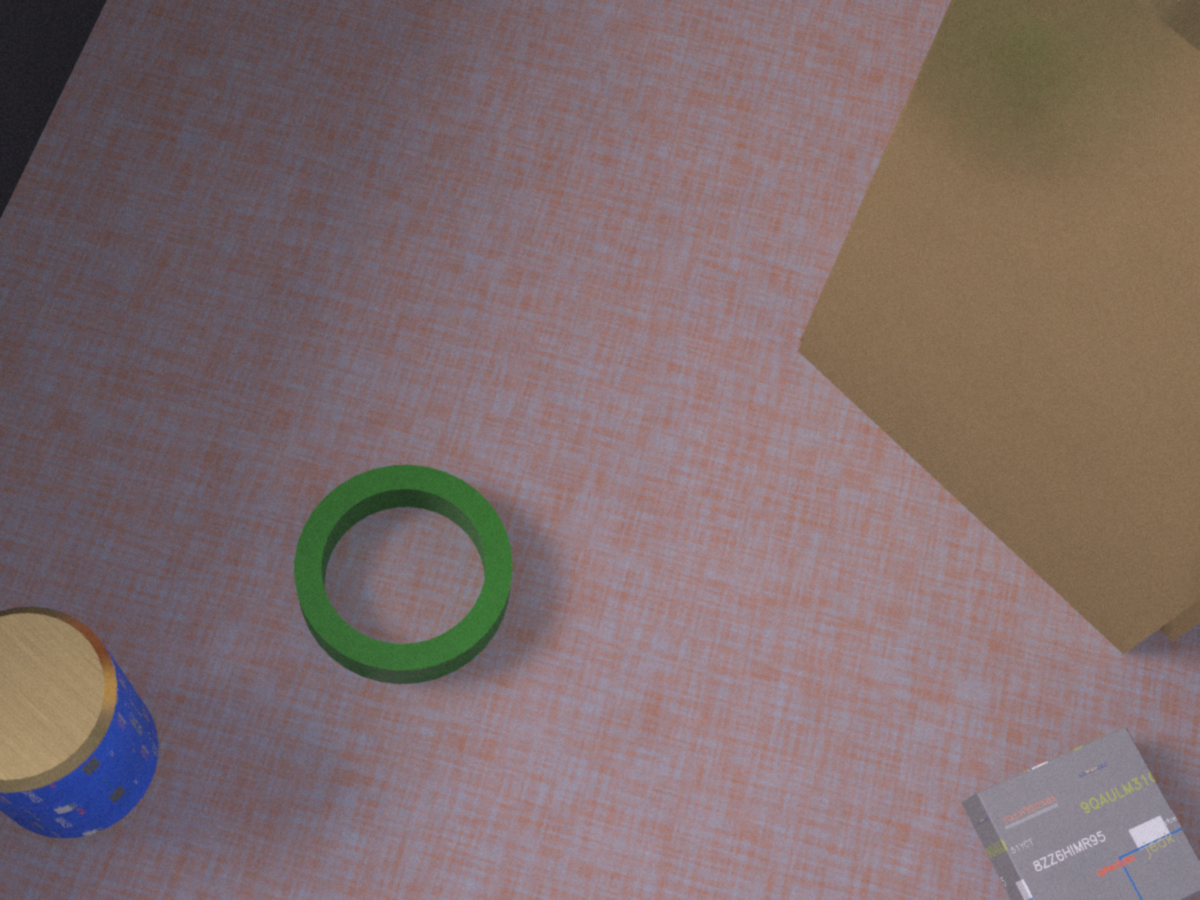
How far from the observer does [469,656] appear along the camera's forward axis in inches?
29.51

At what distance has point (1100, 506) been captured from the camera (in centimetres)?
72.1

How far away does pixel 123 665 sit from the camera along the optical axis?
74.4cm

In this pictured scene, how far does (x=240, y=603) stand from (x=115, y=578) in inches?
2.36

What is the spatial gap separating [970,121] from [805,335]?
21.9 centimetres

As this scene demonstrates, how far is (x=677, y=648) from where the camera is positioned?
770mm

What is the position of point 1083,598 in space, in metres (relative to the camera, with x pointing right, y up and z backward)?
(0.235, -0.072, -0.784)

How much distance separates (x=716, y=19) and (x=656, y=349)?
0.706ft

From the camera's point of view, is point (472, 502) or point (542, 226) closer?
point (472, 502)

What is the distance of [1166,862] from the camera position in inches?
28.56

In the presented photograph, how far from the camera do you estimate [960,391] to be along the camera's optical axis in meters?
0.747

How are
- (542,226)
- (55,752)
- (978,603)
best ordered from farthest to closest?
(542,226) → (978,603) → (55,752)

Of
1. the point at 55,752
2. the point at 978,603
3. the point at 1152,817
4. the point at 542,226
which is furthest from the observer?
the point at 542,226

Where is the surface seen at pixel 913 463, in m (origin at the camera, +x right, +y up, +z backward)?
(0.159, -0.007, -0.820)

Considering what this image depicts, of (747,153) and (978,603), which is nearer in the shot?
(978,603)

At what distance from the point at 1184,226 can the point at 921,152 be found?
12.2cm

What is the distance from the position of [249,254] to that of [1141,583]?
46.8cm

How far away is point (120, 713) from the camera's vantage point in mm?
641

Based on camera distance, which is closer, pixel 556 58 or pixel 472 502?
pixel 472 502

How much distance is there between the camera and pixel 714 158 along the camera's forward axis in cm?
88.2

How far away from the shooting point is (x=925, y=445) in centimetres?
80.3

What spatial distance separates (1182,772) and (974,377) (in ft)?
0.718

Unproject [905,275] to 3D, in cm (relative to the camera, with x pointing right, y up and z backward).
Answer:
(13.6, 7.8, -71.9)
